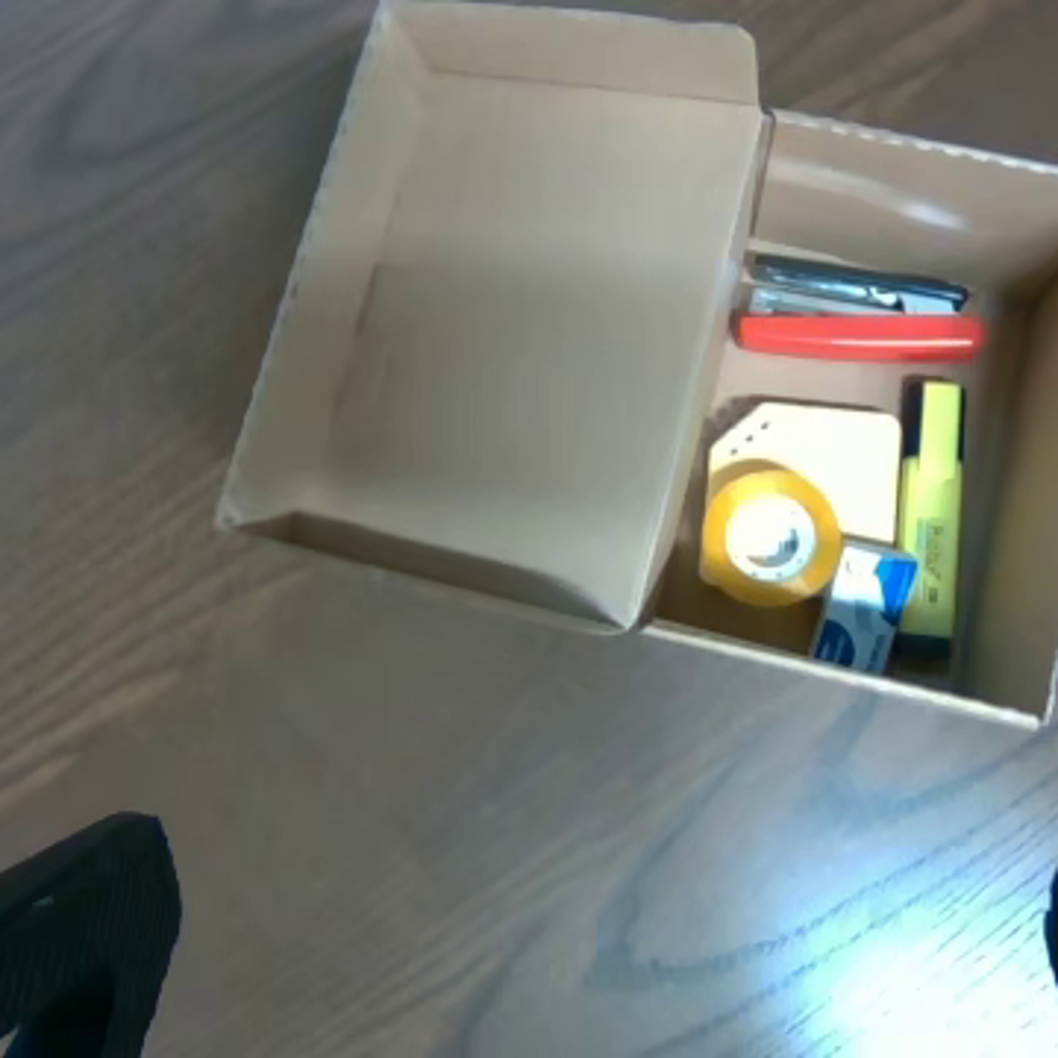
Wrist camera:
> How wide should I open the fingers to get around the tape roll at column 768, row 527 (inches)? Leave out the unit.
2.2
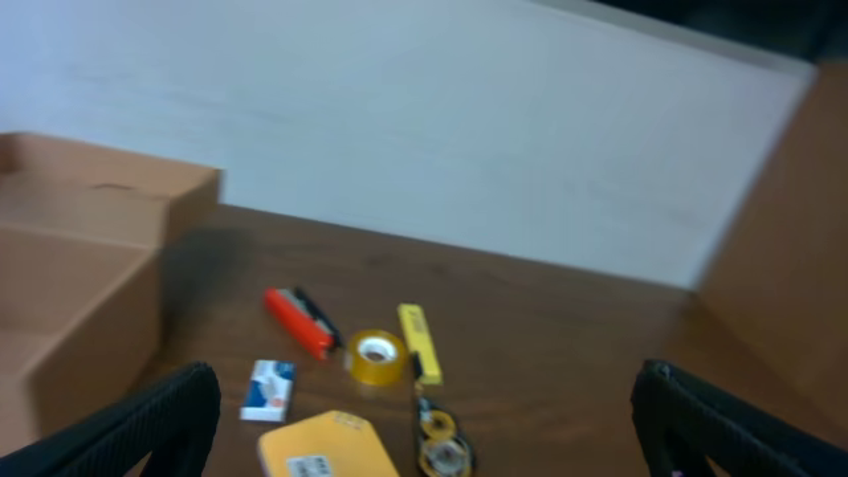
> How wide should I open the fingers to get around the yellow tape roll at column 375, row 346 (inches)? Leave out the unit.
2.2
